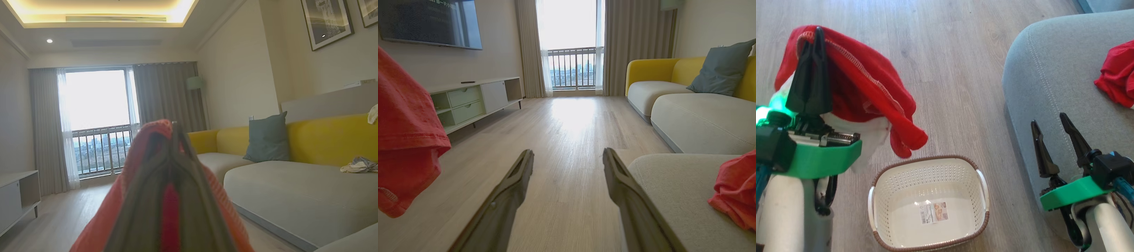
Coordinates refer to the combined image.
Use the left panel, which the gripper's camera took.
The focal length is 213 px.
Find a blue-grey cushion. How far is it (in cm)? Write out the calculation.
Pixel: (267, 137)
Edges: (248, 138), (287, 136)
Apparent span = √((287 - 248)² + (138 - 136)²) = 39 px
True span ≈ 36.4 cm
Depth = focal length · true span / apparent span = 213 · 36.4 / 39 = 198.8 cm
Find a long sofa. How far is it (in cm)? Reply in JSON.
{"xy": [333, 195], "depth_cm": 91.2}
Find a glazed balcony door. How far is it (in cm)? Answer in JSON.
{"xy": [97, 100], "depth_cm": 353.7}
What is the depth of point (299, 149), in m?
1.675
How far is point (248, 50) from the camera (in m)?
2.686
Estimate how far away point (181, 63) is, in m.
3.934
